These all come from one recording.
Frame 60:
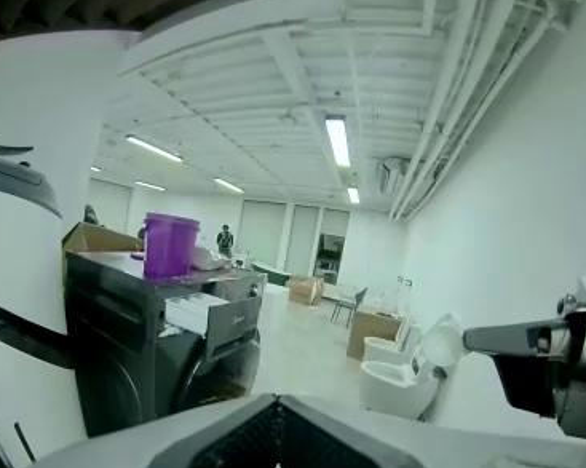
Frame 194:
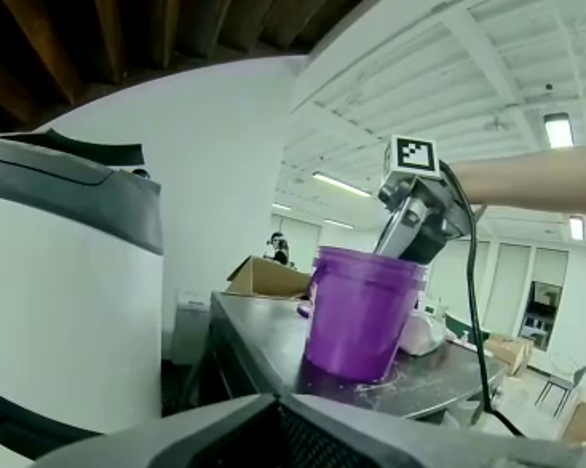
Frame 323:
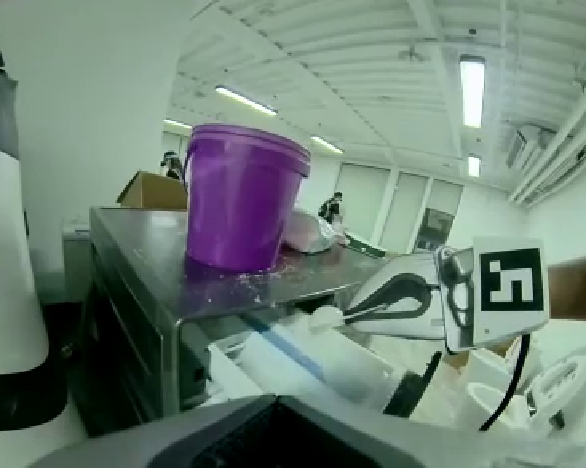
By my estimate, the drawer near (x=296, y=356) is 0.23 m from the camera.
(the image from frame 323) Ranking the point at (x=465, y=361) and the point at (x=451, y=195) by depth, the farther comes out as the point at (x=451, y=195).
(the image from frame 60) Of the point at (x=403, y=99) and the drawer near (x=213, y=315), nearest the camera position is the drawer near (x=213, y=315).
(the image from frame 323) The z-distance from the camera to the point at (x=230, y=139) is 0.25 m.
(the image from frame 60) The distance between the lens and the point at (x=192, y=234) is 0.65 m.
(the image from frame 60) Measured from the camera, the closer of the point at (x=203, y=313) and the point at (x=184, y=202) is the point at (x=203, y=313).
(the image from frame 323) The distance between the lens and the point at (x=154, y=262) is 0.25 m.
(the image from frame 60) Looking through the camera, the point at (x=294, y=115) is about 2.37 m away.
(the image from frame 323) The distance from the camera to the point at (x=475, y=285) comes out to 0.18 m.
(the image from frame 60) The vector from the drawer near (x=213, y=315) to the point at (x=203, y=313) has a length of 0.06 m.
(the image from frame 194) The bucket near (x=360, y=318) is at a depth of 0.28 m.
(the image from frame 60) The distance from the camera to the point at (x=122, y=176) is 4.10 m.
